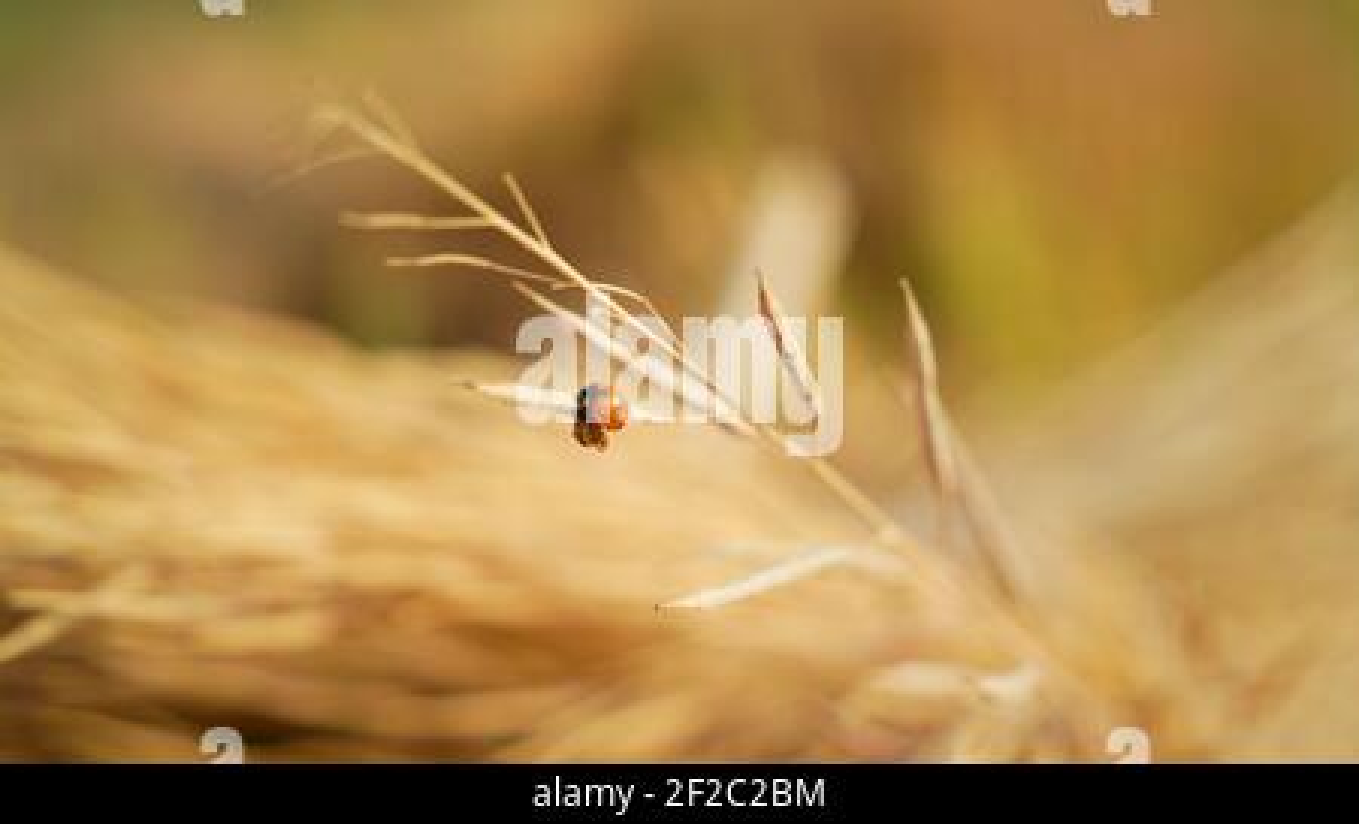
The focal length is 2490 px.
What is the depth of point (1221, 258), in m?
0.238
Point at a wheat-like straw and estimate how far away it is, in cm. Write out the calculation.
Position in the image: (665, 342)
Edge pixels: (315, 119), (1016, 559)
Span in the image = sqrt((1016 - 315)**2 + (559 - 119)**2) = 828 px
Actual span ~ 7.5 cm
Distance from the camera = focal length * actual span / span in the image = 2490 * 7.5 / 828 = 22.6 cm
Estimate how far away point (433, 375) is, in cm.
23.7
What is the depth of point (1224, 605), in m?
0.235
